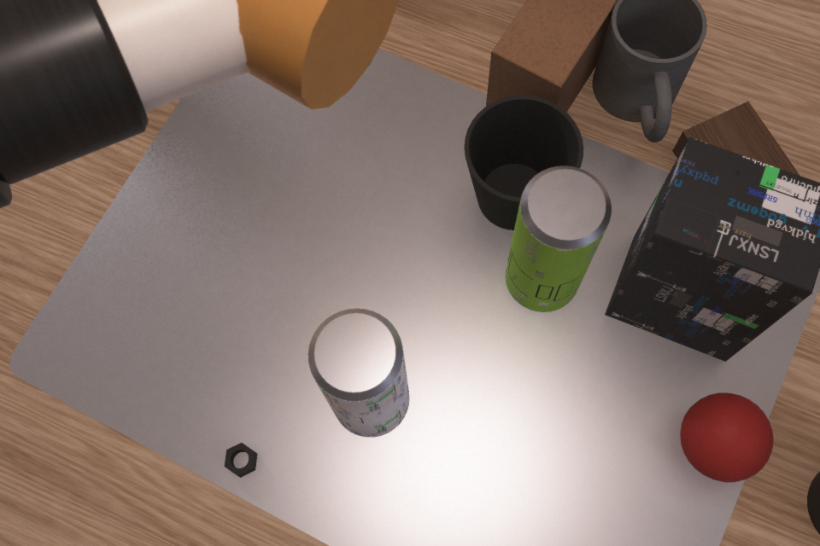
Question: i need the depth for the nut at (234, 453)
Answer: 61.4 centimetres

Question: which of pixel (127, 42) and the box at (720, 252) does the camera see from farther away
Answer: the box at (720, 252)

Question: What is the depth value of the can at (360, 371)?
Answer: 50.0 centimetres

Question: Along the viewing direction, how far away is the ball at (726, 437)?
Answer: 56.1 centimetres

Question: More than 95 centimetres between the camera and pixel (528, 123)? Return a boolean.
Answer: false

